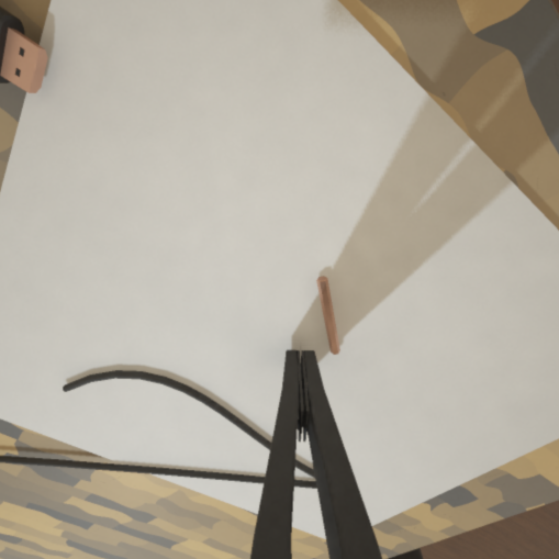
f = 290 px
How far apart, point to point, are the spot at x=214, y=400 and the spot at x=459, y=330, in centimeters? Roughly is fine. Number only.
14
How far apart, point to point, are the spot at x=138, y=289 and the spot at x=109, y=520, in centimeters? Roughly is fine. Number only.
26
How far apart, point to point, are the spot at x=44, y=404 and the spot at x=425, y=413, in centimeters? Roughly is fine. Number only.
23
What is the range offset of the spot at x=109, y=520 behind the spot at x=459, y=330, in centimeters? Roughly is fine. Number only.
13
